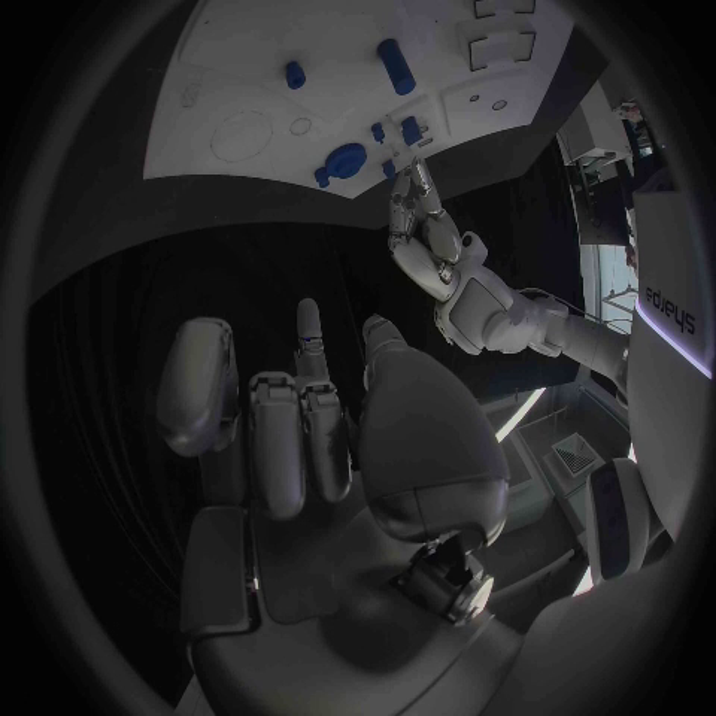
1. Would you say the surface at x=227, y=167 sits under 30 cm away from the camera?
yes
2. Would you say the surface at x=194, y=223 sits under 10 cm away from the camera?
no
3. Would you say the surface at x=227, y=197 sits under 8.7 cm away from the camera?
no
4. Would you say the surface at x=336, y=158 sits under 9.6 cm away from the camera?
no
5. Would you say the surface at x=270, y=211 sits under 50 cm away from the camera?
yes
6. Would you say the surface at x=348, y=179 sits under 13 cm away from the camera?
no
